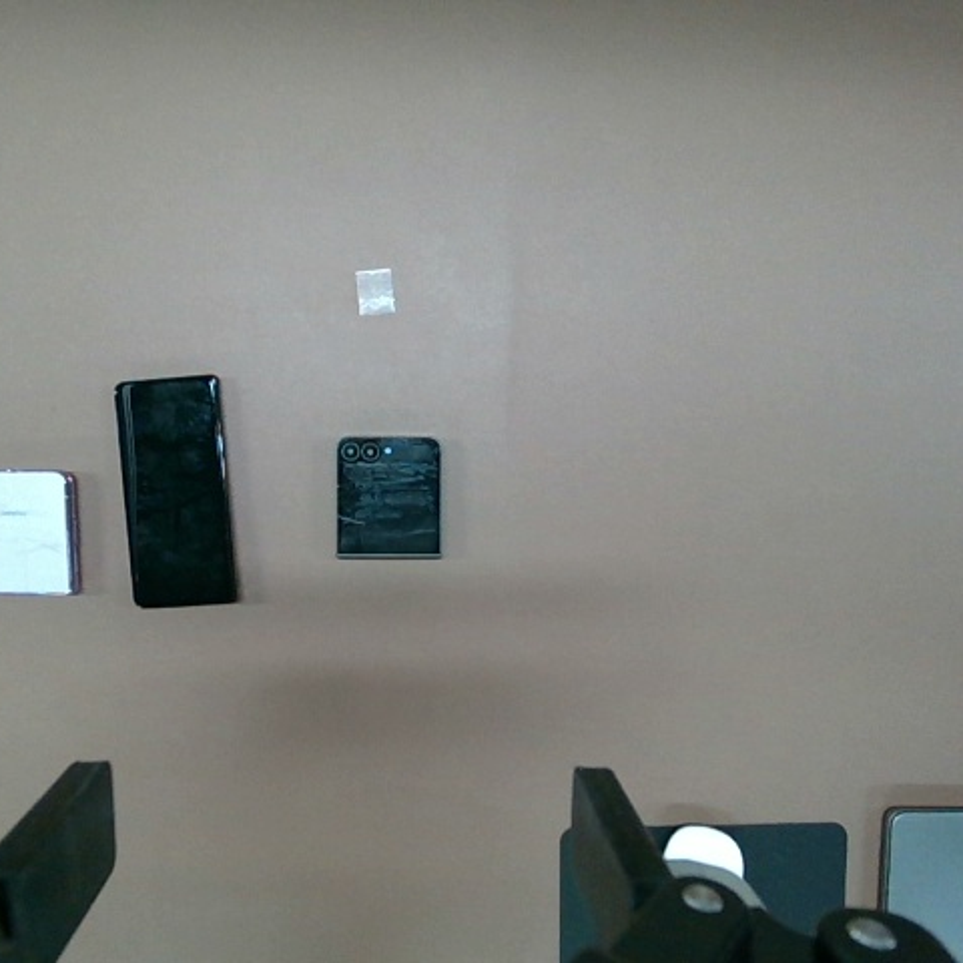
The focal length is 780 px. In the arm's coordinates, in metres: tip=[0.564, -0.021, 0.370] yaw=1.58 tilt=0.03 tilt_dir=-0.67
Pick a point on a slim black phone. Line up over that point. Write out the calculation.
Slim black phone: at (171, 416)
Where the gripper would land: (389, 520)
Error right in the picture ≈ -0.146 m
Error up in the picture ≈ 0.073 m
Picture right, in the arm's axes = (cos(yaw), sin(yaw)) = (cos(1.58), sin(1.58)) = (-0.009, 1.000)
Picture up, in the arm's axes = (-sin(yaw), cos(yaw)) = (-1.000, -0.009)
Move = error right × picture right + error up × picture up = -0.146 × (-0.009, 1.000) + 0.073 × (-1.000, -0.009) = (-0.072, -0.147) m
Goal = tip + move = (0.564, -0.021) + (-0.072, -0.147) = (0.492, -0.168) m
Distance to move = √((-0.072)² + (-0.147)²) = 0.164 m
Lined up before moving (within 0.02 m)? 0.164 ≥ 0.02, so no
